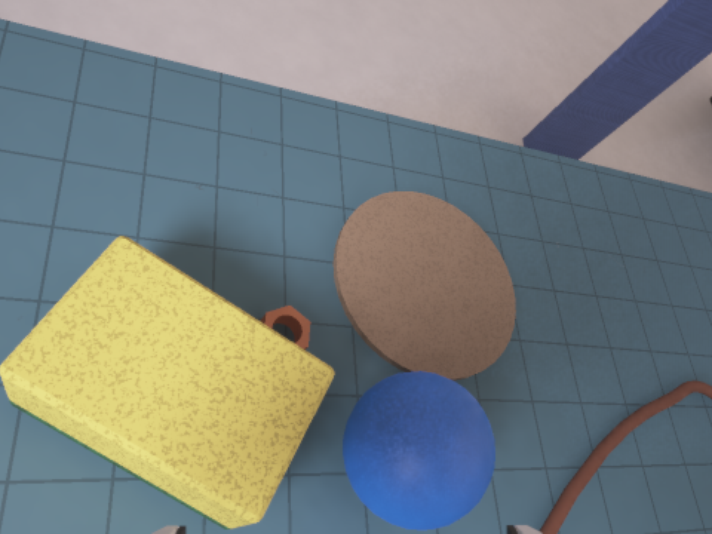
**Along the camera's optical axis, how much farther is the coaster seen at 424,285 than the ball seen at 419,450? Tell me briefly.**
Approximately 93 millimetres.

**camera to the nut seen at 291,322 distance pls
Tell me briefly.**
Approximately 246 millimetres.

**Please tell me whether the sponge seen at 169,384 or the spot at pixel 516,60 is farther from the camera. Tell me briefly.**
The more distant is the spot at pixel 516,60.

